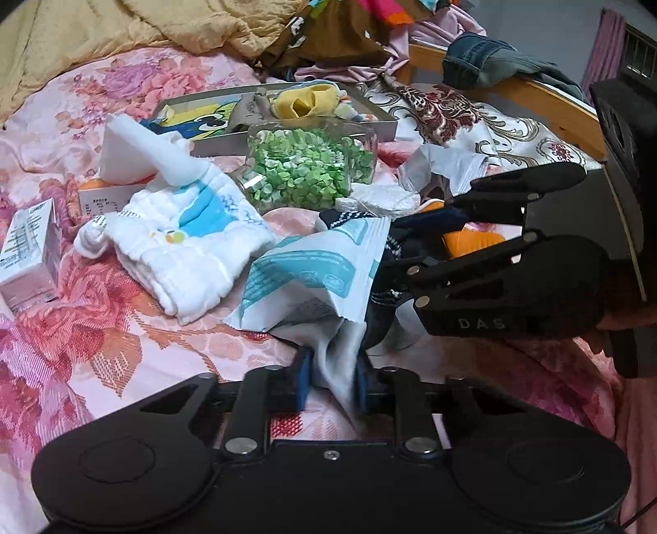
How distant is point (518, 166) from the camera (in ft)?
1.149

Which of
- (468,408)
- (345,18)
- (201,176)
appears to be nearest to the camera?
(468,408)

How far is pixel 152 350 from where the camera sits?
12.8 cm

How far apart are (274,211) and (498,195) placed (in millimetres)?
179

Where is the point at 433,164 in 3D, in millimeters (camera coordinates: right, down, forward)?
(106, -123, 292)

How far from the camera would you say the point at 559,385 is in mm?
148

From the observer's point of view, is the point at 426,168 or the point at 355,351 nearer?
the point at 355,351

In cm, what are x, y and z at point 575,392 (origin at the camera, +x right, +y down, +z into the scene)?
(15.6, 7.0, 14.1)

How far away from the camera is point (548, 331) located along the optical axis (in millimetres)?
96

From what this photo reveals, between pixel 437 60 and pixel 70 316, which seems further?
pixel 437 60

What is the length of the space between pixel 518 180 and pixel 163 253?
0.213m

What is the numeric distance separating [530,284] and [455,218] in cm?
8.3

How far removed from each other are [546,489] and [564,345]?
0.174 metres

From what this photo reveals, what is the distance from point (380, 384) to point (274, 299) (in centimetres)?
6.9

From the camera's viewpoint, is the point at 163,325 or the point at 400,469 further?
the point at 163,325

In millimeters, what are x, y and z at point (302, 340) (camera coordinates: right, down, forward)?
(-14, 27, 140)

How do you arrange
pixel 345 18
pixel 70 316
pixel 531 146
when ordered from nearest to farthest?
pixel 70 316 → pixel 531 146 → pixel 345 18

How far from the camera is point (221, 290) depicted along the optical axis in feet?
0.528

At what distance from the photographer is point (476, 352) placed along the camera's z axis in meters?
0.164

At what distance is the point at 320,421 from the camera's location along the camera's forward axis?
0.379 ft

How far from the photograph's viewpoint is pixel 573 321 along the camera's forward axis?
0.089 m

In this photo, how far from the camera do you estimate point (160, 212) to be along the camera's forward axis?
18.8 cm

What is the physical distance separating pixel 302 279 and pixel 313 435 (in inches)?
2.60
